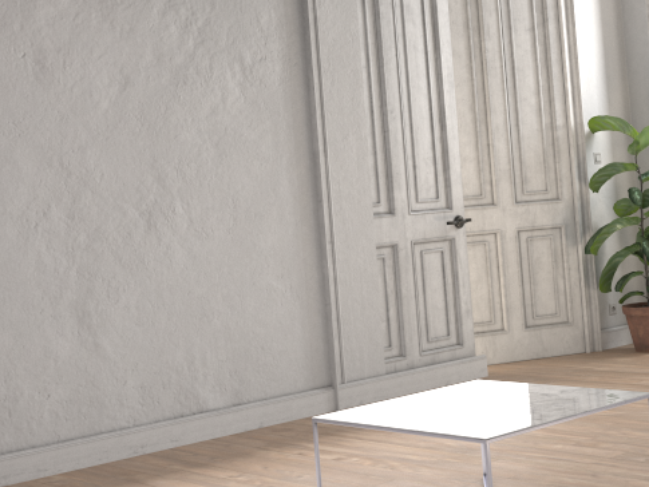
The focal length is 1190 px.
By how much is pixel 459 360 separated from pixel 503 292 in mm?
843

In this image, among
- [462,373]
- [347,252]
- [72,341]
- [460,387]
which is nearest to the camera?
[460,387]

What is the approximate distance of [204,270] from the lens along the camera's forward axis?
623cm

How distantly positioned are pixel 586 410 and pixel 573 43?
15.5 feet

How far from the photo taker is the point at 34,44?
5.67 meters

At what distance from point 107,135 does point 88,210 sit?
15.1 inches

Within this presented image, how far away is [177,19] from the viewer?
6.16 m

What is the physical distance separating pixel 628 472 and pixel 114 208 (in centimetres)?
278

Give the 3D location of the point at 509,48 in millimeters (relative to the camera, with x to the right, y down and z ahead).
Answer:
(1267, -1336, 8026)

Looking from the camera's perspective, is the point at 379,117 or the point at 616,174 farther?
the point at 616,174

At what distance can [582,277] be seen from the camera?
8138 millimetres

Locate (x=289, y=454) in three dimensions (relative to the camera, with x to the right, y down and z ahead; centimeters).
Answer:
(-16, 98, 562)

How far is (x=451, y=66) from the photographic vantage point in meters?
7.44

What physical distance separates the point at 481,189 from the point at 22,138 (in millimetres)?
3402

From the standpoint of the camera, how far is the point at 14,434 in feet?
18.3

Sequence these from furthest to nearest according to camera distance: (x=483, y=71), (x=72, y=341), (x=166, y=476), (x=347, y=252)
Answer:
(x=483, y=71) → (x=347, y=252) → (x=72, y=341) → (x=166, y=476)

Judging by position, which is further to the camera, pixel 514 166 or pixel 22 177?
pixel 514 166

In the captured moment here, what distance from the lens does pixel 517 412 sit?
3967 millimetres

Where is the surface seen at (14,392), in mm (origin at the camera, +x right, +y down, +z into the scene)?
(-1407, 675, 5575)

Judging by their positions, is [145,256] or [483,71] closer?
[145,256]

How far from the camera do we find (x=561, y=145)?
26.6 feet

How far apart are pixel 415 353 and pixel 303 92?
173cm

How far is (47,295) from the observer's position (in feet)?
18.7
